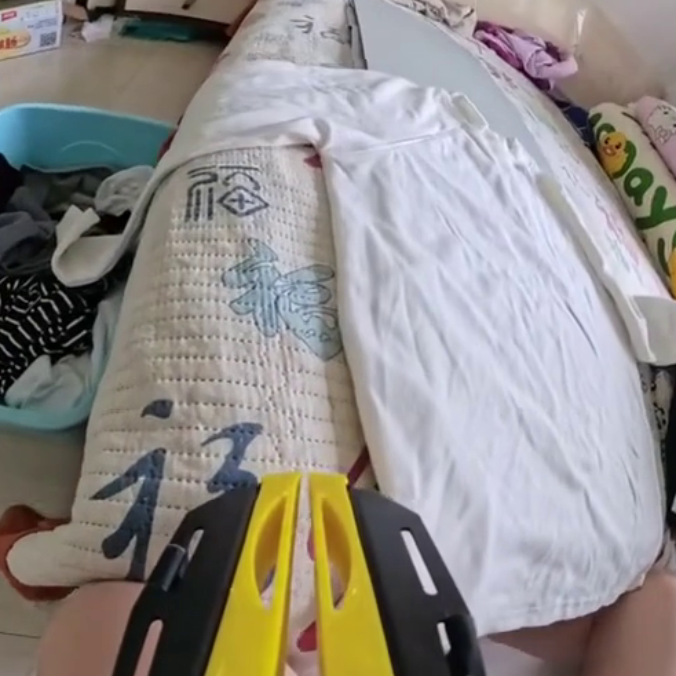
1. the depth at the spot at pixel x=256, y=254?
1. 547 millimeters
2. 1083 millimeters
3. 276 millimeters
3
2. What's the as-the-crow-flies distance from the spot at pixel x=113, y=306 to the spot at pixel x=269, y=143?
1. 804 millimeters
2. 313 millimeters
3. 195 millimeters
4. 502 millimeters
2
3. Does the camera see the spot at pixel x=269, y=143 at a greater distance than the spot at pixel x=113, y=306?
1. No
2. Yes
1
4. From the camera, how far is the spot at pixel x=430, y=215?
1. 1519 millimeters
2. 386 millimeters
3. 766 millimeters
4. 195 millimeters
2
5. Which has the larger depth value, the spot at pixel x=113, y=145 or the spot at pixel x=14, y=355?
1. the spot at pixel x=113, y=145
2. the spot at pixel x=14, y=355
1
